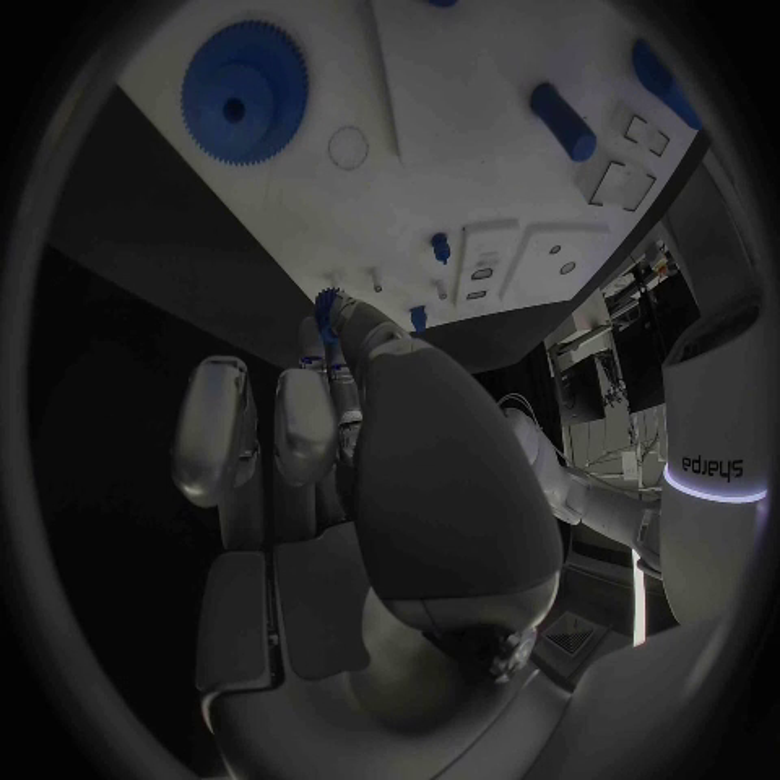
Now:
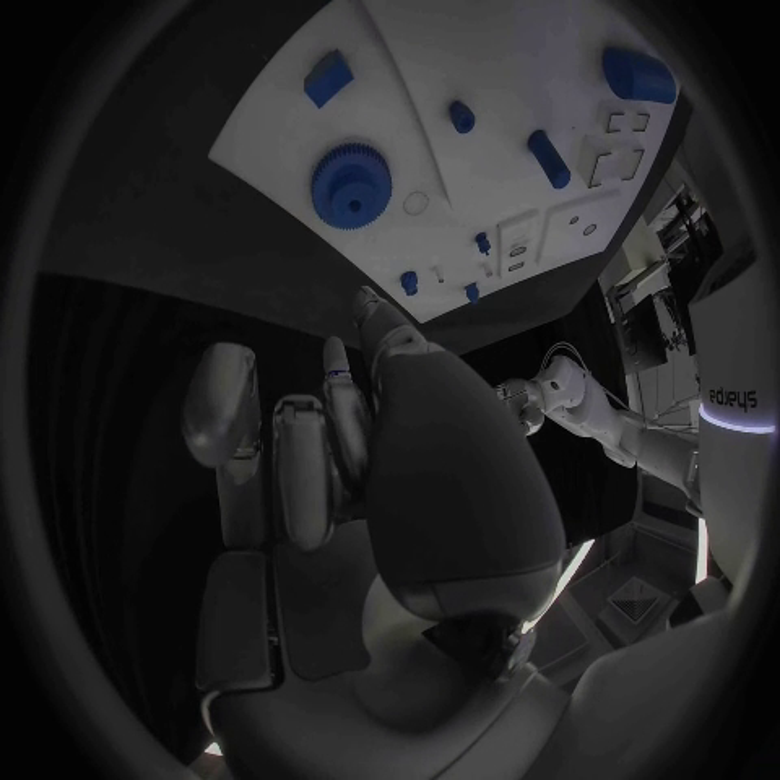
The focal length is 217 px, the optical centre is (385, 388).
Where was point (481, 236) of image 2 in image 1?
[440, 238]
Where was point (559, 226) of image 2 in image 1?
[537, 253]
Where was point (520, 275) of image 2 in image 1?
[479, 308]
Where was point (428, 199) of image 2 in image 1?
[369, 146]
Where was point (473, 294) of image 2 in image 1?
[419, 321]
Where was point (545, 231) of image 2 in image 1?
[521, 254]
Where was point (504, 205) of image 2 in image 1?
[478, 197]
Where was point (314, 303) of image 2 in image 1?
[207, 288]
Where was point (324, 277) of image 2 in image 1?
[215, 250]
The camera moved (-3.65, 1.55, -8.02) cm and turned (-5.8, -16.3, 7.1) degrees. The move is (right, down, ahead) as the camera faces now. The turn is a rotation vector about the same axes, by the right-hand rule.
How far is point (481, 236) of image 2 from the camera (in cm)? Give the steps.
In image 1: (440, 238)
Lens distortion: too large to triangulate
Estimated depth ≈ 21.5 cm
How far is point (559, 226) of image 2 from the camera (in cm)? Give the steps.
In image 1: (537, 253)
Lens distortion: too large to triangulate
Estimated depth ≈ 19.3 cm
